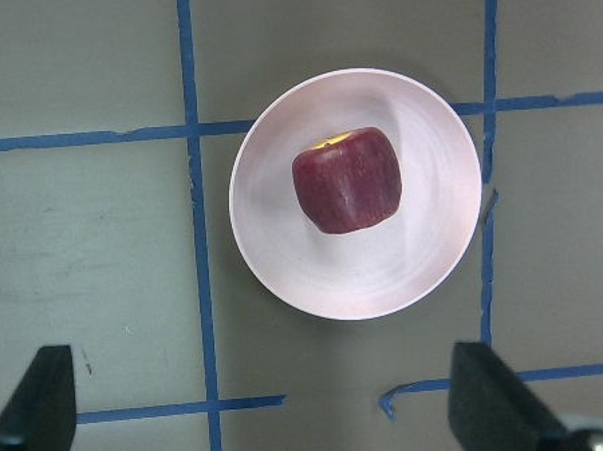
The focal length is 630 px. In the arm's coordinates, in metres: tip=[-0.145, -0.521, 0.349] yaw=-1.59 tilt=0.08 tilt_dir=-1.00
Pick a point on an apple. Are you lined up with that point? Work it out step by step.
Apple: at (346, 175)
Spot straight below the gripper: (211, 184)
Error right in the image ≈ 0.089 m
Error up in the image ≈ 0.015 m
Image right, in the arm's axes = (cos(yaw), sin(yaw)) = (cos(-1.59), sin(-1.59)) = (-0.019, -1.000)
Image up, in the arm's axes = (-sin(yaw), cos(yaw)) = (1.000, -0.019)
Move = error right * image right + error up * image up = 0.089 * (-0.019, -1.000) + 0.015 * (1.000, -0.019) = (0.013, -0.089) m
Goal = tip + move = (-0.145, -0.521) + (0.013, -0.089) = (-0.132, -0.610) m
Length of the move = sqrt(0.013^2 + (-0.089)^2) = 0.090 m
Lined up (within 0.02 m)? 0.090 >= 0.02, so no
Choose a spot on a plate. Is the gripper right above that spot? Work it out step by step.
Plate: at (370, 272)
Spot straight below the gripper: (211, 184)
Error right in the image ≈ 0.130 m
Error up in the image ≈ -0.075 m
Image right, in the arm's axes = (cos(yaw), sin(yaw)) = (cos(-1.59), sin(-1.59)) = (-0.019, -1.000)
Image up, in the arm's axes = (-sin(yaw), cos(yaw)) = (1.000, -0.019)
Move = error right * image right + error up * image up = 0.130 * (-0.019, -1.000) + (-0.075) * (1.000, -0.019) = (-0.077, -0.129) m
Goal = tip + move = (-0.145, -0.521) + (-0.077, -0.129) = (-0.222, -0.650) m
Length of the move = sqrt((-0.077)^2 + (-0.129)^2) = 0.150 m
Lined up (within 0.02 m)? 0.150 >= 0.02, so no
